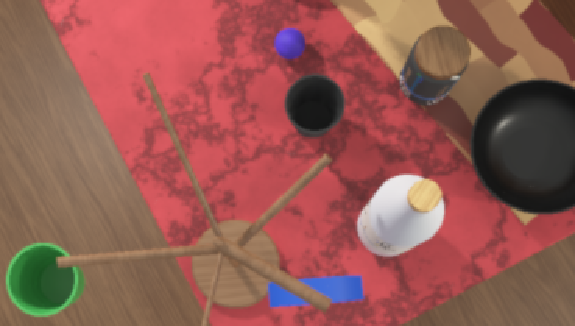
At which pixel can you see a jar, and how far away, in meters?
[435,64], 1.062 meters

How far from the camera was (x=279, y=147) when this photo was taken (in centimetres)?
118.3

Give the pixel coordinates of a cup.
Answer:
(42, 281)

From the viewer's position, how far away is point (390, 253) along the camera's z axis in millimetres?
1106

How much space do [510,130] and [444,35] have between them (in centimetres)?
18.6

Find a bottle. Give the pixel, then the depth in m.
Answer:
(401, 216), 0.936 m

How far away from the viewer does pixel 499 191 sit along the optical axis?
3.780 ft

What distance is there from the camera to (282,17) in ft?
3.979

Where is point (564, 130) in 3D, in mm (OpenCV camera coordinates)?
(347, -40, 1178)

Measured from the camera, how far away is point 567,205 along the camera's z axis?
44.53 inches

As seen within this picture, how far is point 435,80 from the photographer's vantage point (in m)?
1.077

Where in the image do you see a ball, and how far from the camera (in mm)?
(290, 42), 1166 mm

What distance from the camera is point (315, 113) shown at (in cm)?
118.7

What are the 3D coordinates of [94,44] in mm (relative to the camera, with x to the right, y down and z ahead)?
(-261, -160, 1205)

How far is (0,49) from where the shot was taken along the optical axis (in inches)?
81.38
